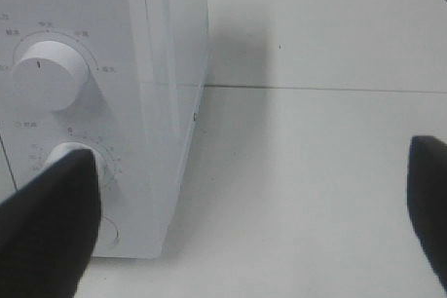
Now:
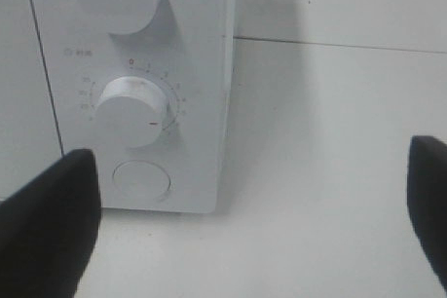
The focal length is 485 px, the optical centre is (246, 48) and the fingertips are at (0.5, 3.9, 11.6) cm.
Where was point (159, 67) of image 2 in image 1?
[94, 133]
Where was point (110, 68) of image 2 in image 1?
[53, 136]
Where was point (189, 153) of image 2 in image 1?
[130, 205]
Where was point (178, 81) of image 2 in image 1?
[111, 144]
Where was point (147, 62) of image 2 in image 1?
[83, 130]
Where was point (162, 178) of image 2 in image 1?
[110, 228]
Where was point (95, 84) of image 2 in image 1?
[42, 149]
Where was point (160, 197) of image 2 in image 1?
[110, 244]
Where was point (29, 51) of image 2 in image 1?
out of view
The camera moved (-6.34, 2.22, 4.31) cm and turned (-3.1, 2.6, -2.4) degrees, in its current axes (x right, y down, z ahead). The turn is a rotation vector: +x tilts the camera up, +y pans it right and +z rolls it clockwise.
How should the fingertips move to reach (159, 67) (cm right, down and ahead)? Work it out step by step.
In image 1: (94, 133)
Lens distortion: small
Without the rotation = (94, 133) rotated by (3.1, -2.6, 2.4) degrees = (68, 100)
Disparity in x = 68 - 159 = -91 px
Pixels from centre = 68 - 246 = -178 px
Depth = (focal length * move right - pixels from centre * move ahead) / disparity = (485 * (-6.34) - (-178) * 4.31) / (-91) = (-3074.9 - (-767.18)) / (-91) = -2307.72 / (-91) = 25.4 cm
Right of the camera = (x - centre x) * depth / focal length = (159 - 246) * 25.4 / 485 = -4.6 cm
Down from the camera = (y - centre y) * depth / focal length = (67 - 48) * 25.4 / 485 = 1.0 cm
From the fingertips = (right, down, depth) - fingertips = (-4.6, 1.0, 25.4) - (0.5, 3.9, 11.6) = (-5.1, -2.9, 13.8) cm
Is that point where the fingertips would close? no
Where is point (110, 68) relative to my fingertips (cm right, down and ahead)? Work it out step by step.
In image 1: (53, 136)
Lens distortion: small
Without the rotation = (53, 136) rotated by (3.1, -2.6, 2.4) degrees = (26, 102)
Disparity in x = 26 - 110 = -84 px
Pixels from centre = 26 - 246 = -220 px
Depth = (focal length * move right - pixels from centre * move ahead) / disparity = (485 * (-6.34) - (-220) * 4.31) / (-84) = (-3074.9 - (-948.2)) / (-84) = -2126.7 / (-84) = 25.3 cm
Right of the camera = (x - centre x) * depth / focal length = (110 - 246) * 25.3 / 485 = -7.1 cm
Down from the camera = (y - centre y) * depth / focal length = (68 - 48) * 25.3 / 485 = 1.0 cm
From the fingertips = (right, down, depth) - fingertips = (-7.1, 1.0, 25.3) - (0.5, 3.9, 11.6) = (-7.6, -2.9, 13.7) cm
Is that point where the fingertips would close? no
